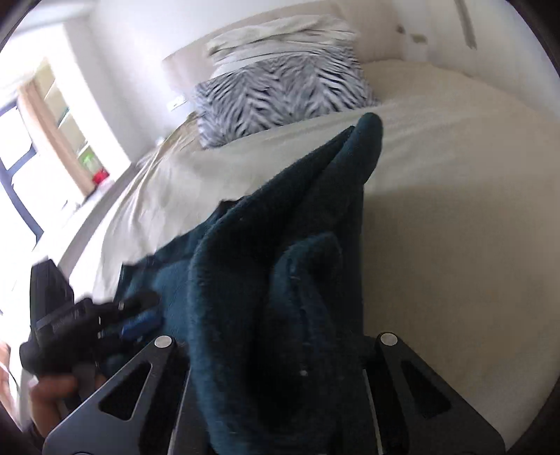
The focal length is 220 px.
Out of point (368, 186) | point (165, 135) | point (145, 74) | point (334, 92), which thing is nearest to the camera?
point (368, 186)

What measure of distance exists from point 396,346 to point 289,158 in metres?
0.383

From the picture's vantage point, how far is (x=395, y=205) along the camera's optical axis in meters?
0.233

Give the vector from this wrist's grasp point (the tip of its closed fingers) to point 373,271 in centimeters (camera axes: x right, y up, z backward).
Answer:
(9.3, -0.9, -6.0)

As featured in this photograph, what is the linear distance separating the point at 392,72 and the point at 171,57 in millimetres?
1636

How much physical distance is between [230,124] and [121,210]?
0.447 m

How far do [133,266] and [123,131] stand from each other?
200.1 centimetres

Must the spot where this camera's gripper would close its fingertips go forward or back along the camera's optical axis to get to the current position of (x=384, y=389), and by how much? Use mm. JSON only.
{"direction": "back", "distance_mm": 79}

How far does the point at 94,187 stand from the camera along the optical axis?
5.700 feet

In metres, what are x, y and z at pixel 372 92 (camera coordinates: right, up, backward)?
(0.296, 0.400, -0.517)

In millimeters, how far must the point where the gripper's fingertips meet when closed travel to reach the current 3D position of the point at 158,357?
84

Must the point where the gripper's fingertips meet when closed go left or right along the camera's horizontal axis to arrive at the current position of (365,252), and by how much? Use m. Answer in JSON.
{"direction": "right", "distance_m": 0.092}

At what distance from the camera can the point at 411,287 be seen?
0.529ft

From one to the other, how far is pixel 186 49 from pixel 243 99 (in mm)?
1336

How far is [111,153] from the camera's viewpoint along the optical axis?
1552mm

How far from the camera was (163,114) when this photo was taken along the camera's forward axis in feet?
5.540

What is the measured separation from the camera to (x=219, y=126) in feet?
2.067

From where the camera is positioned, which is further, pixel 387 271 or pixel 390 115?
pixel 390 115

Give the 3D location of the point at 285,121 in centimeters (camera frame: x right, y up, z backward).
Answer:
(3.2, 29.9, -57.9)

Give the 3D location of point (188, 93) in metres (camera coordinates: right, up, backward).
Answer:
(-0.735, 1.118, -1.499)

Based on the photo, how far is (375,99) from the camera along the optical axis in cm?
51.1

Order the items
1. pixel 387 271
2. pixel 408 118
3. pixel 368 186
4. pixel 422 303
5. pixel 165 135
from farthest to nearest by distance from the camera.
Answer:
pixel 165 135 > pixel 408 118 > pixel 368 186 > pixel 387 271 > pixel 422 303

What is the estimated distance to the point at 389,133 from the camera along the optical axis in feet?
1.142

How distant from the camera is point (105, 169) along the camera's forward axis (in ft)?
5.637

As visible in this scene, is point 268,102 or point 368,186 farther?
point 268,102

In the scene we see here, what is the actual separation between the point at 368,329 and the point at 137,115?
2.448m
